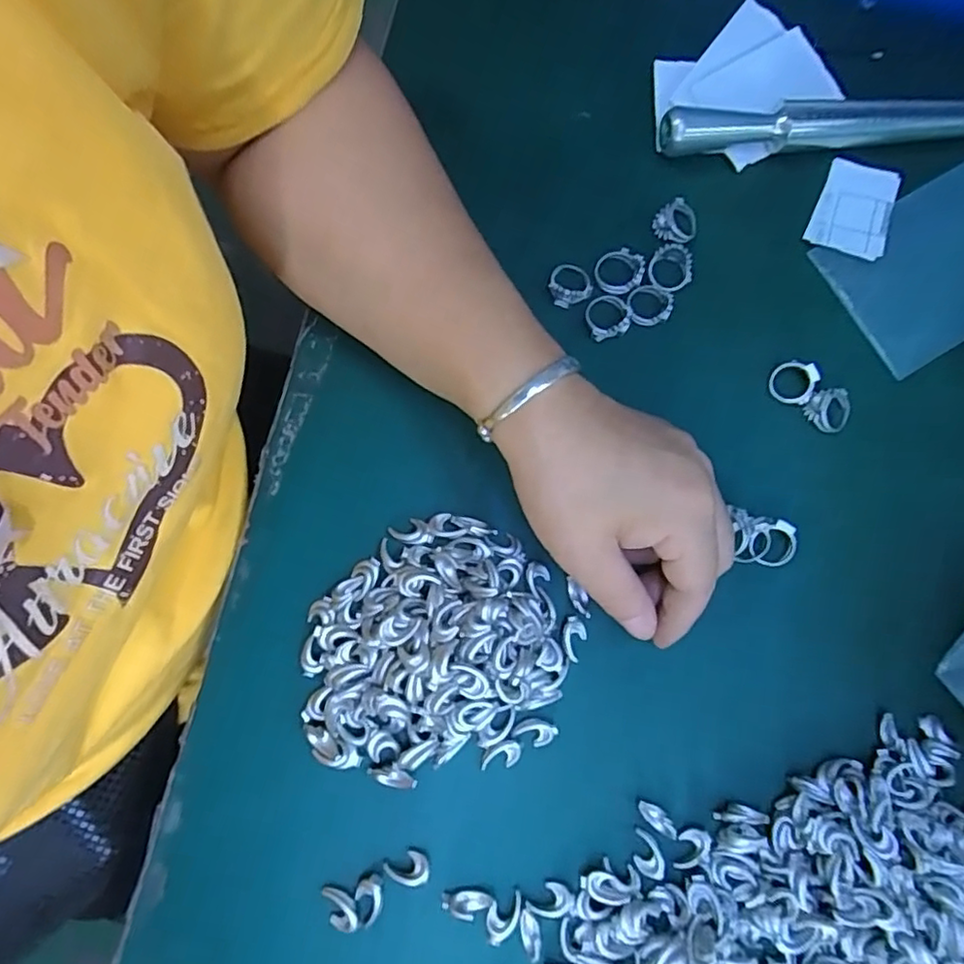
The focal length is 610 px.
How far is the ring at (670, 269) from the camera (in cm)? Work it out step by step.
Endpoints: (670, 244), (670, 293)
Actual size ~ 2.5 cm
Size in pixels = 293 - 244 = 49 px
Depth = focal length * actual size / size in pixels = 610 * 2.5 / 49 = 31.1 cm
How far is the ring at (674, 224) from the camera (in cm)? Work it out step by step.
Endpoints: (680, 197), (680, 245)
Actual size ~ 2.4 cm
Size in pixels = 245 - 197 = 48 px
Depth = focal length * actual size / size in pixels = 610 * 2.4 / 48 = 30.5 cm
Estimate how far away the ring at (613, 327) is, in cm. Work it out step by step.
Endpoints: (603, 294), (603, 341)
Actual size ~ 2.3 cm
Size in pixels = 341 - 294 = 47 px
Depth = focal length * actual size / size in pixels = 610 * 2.3 / 47 = 29.9 cm
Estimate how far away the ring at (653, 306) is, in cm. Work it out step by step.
Endpoints: (627, 306), (674, 306)
Actual size ~ 2.3 cm
Size in pixels = 674 - 627 = 47 px
Depth = focal length * actual size / size in pixels = 610 * 2.3 / 47 = 29.9 cm
